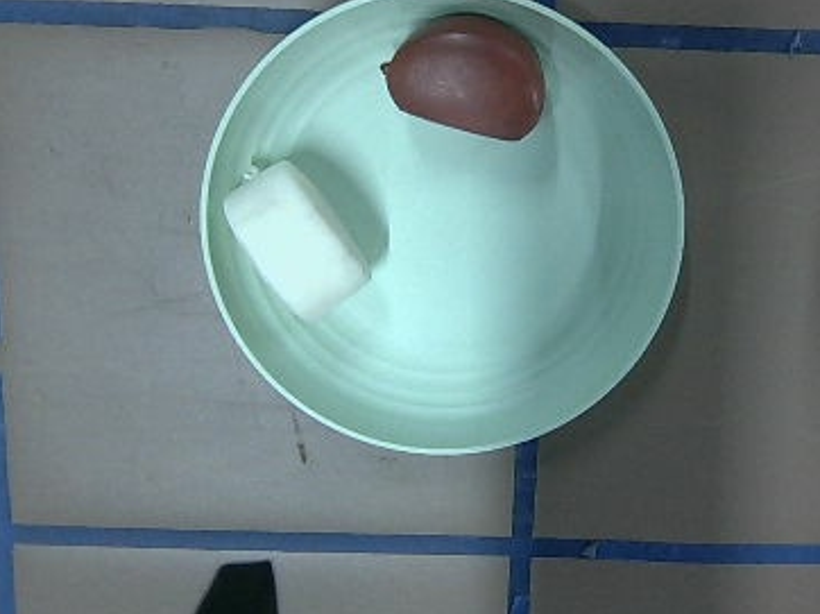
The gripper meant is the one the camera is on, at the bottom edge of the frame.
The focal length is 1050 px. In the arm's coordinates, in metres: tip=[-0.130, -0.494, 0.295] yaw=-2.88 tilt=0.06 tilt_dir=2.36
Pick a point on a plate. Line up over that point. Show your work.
Plate: pixel (526, 257)
Spot straight below the gripper: (521, 228)
Gap right in the image ≈ 0.002 m
Gap up in the image ≈ -0.012 m
Image right, in the arm's axes = (cos(yaw), sin(yaw)) = (cos(-2.88), sin(-2.88)) = (-0.966, -0.259)
Image up, in the arm's axes = (-sin(yaw), cos(yaw)) = (0.259, -0.966)
Move = gap right × image right + gap up × image up = 0.002 × (-0.966, -0.259) + (-0.012) × (0.259, -0.966) = (-0.005, 0.011) m
New position = tip + move = (-0.130, -0.494) + (-0.005, 0.011) = (-0.135, -0.483) m
Distance to move = √((-0.005)² + 0.011²) = 0.012 m
Lined up already (within 0.02 m)? 0.012 < 0.02, so yes
